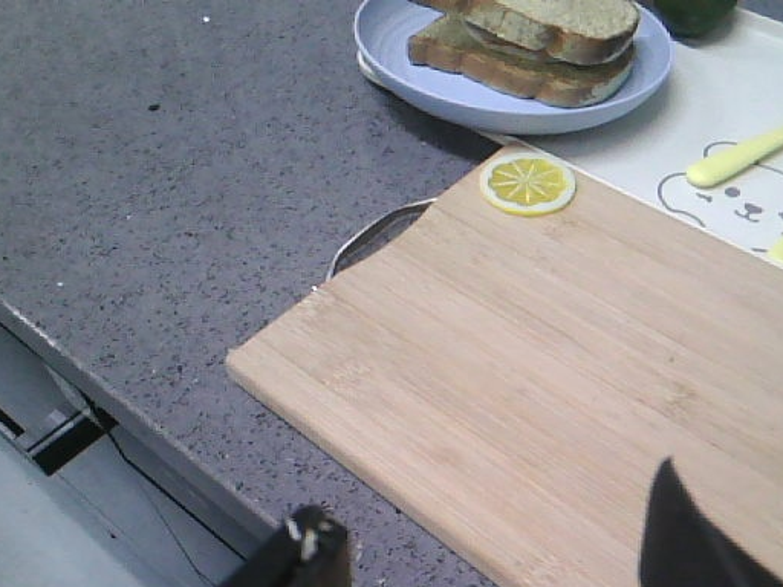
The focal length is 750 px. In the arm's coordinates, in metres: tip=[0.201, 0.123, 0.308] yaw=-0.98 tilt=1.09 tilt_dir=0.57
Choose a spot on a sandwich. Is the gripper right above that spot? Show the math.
Sandwich: pixel (552, 52)
Going straight down, the gripper lands: below the picture
Error right in the picture: about 0.052 m
Error up in the picture: about 0.411 m
Picture right, in the arm's axes = (cos(yaw), sin(yaw)) = (cos(-0.98), sin(-0.98)) = (0.557, -0.830)
Picture up, in the arm's axes = (-sin(yaw), cos(yaw)) = (0.830, 0.557)
Move = error right * picture right + error up * picture up = 0.052 * (0.557, -0.830) + 0.411 * (0.830, 0.557) = (0.370, 0.186) m
Target = tip + move = (0.201, 0.123) + (0.370, 0.186) = (0.571, 0.309) m
Length of the move = sqrt(0.370^2 + 0.186^2) = 0.414 m
Lined up (within 0.02 m)? 0.414 >= 0.02, so no
